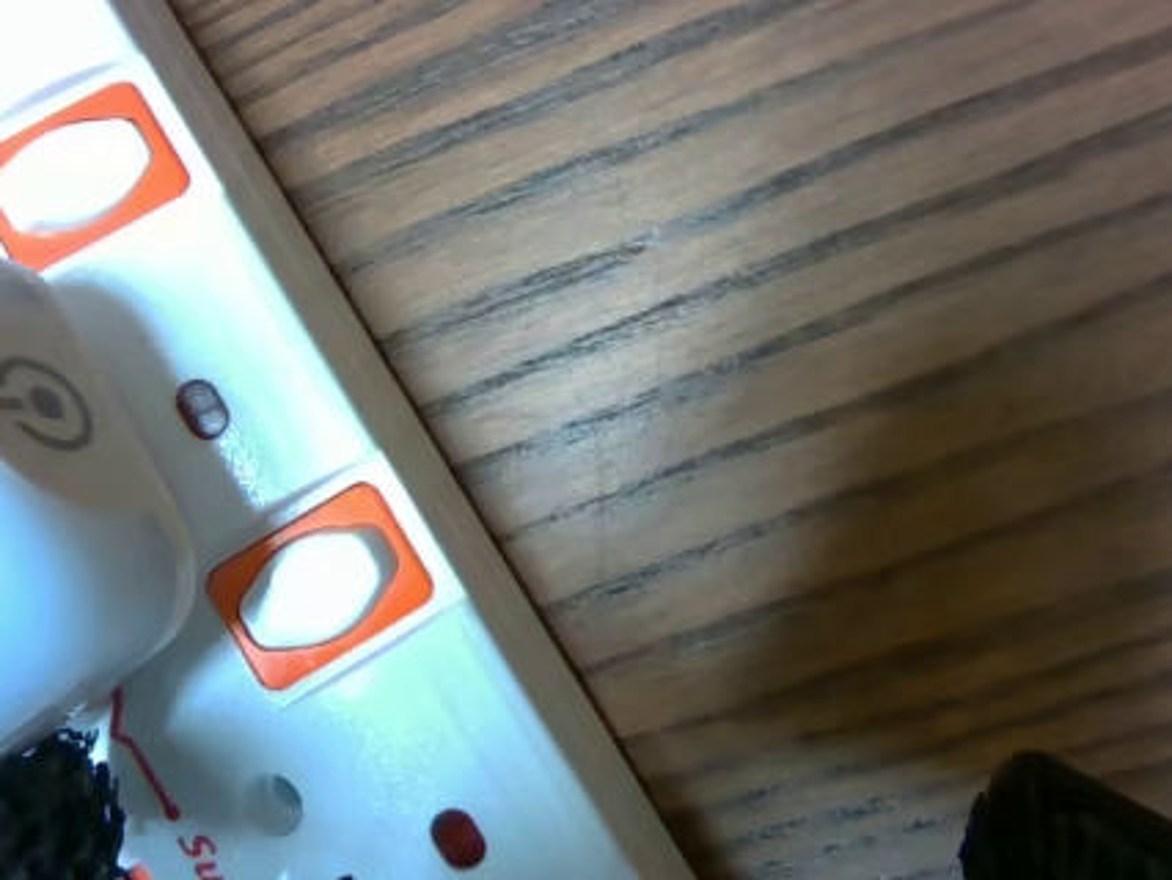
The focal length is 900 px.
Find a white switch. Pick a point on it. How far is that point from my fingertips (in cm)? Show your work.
Where the fingertips would meet: pixel (562, 797), depth: about 9.5 cm
White switch: pixel (326, 578), depth: about 9.8 cm
Ahead = object depth - fingertip depth = 9.8 - 9.5 = 0.3 cm
Right of the fingertips: about -2.6 cm
Down from the fingertips: about -2.3 cm
Straight-line distance = sqrt(ahead^2 + right^2 + down^2) = sqrt(0.3^2 + (-2.6)^2 + (-2.3)^2) = 3.5 cm
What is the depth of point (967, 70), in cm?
10.2
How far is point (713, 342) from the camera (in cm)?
11.1
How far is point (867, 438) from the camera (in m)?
0.108
